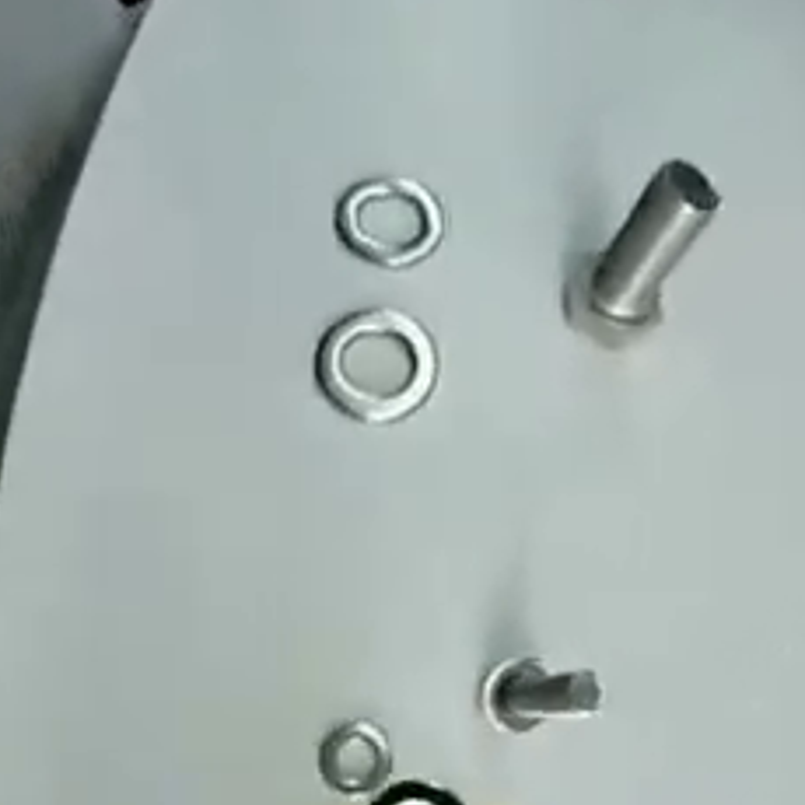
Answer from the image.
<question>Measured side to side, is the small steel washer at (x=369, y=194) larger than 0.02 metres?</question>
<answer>Yes</answer>
